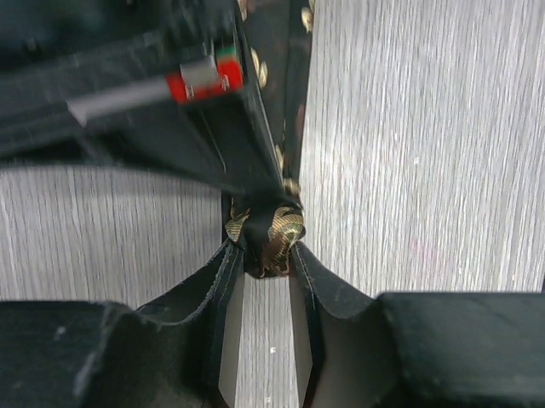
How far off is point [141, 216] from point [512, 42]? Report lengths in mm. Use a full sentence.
Point [512, 42] and point [141, 216] sit about 225 millimeters from each other.

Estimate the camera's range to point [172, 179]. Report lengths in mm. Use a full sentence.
Relative to the camera, point [172, 179] sits at a depth of 178 millimeters.

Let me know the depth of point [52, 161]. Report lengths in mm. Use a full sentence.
Seen from the camera, point [52, 161] lies at a depth of 118 millimeters.

